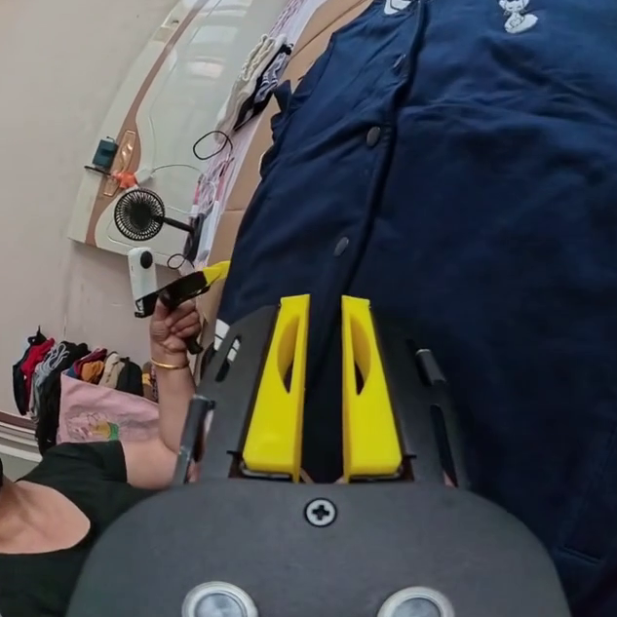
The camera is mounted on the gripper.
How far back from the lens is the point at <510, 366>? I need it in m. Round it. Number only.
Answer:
0.11
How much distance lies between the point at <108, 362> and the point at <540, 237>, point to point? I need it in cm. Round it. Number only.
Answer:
179
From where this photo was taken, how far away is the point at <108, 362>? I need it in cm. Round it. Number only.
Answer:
132
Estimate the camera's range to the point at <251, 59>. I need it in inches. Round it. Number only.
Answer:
27
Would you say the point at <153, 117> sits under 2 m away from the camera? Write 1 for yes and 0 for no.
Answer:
1
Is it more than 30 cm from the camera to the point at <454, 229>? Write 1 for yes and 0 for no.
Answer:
0
